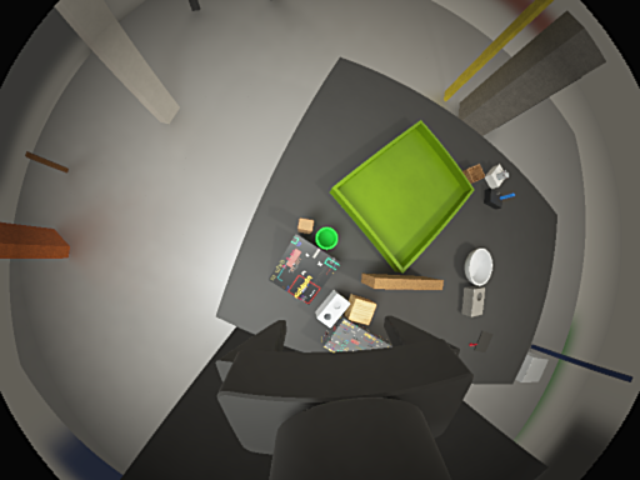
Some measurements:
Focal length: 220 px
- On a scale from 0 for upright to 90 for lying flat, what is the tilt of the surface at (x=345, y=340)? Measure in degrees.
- approximately 90°
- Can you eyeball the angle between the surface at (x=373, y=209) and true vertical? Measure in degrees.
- approximately 90°
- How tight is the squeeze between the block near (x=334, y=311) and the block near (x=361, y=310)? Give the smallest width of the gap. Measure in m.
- approximately 0.009 metres
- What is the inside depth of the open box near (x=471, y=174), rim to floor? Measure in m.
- approximately 0.037 metres
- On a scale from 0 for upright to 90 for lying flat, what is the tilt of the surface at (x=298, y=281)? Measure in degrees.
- approximately 67°
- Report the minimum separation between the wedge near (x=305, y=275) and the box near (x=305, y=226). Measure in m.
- approximately 0.010 metres
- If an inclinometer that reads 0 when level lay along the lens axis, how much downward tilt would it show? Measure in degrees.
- approximately 84°
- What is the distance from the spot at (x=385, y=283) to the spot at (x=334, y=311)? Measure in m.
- approximately 0.129 metres
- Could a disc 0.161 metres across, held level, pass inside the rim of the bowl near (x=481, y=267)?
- no
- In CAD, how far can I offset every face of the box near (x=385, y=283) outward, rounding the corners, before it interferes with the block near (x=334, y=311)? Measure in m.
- approximately 0.056 metres
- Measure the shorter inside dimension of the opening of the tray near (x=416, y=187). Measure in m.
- approximately 0.244 metres
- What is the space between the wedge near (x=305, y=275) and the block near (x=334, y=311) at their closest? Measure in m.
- approximately 0.023 metres
